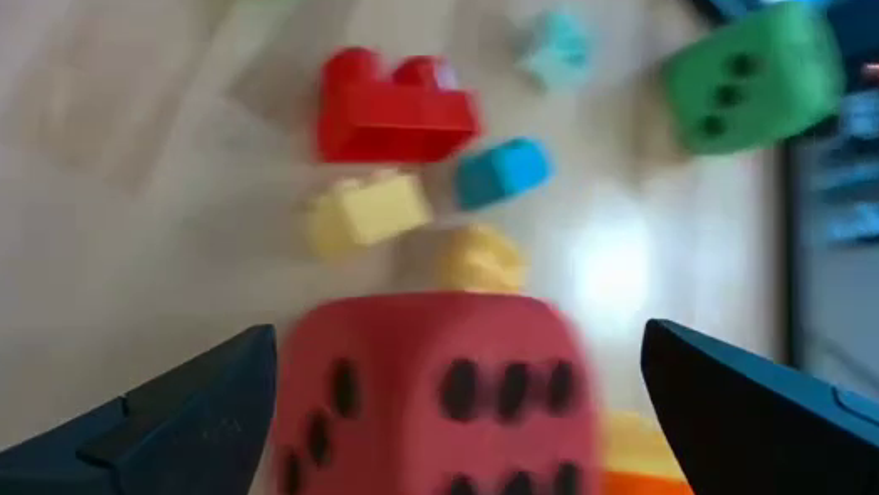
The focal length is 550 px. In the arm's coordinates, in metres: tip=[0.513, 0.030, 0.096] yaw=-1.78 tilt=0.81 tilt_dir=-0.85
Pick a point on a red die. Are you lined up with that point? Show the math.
Red die: pixel (433, 406)
Where the gripper would land if it went straight down: (390, 364)
Error right in the image ≈ 0.010 m
Error up in the image ≈ -0.010 m
Image right, in the arm's axes = (cos(yaw), sin(yaw)) = (cos(-1.78), sin(-1.78)) = (-0.208, -0.978)
Image up, in the arm's axes = (-sin(yaw), cos(yaw)) = (0.978, -0.208)
Move = error right * image right + error up * image up = 0.010 * (-0.208, -0.978) + (-0.010) * (0.978, -0.208) = (-0.012, -0.008) m
Target = tip + move = (0.513, 0.030) + (-0.012, -0.008) = (0.501, 0.022) m
Length of the move = sqrt((-0.012)^2 + (-0.008)^2) = 0.014 m
Lined up (within 0.02 m)? 0.014 < 0.02, so yes
